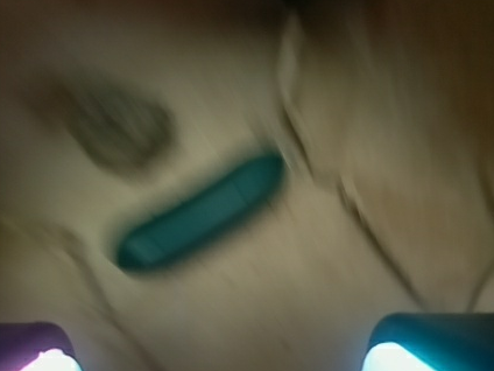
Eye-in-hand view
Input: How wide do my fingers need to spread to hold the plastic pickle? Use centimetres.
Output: 2.0
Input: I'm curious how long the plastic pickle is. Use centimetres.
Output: 7.7
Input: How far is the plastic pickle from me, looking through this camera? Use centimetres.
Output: 15.2
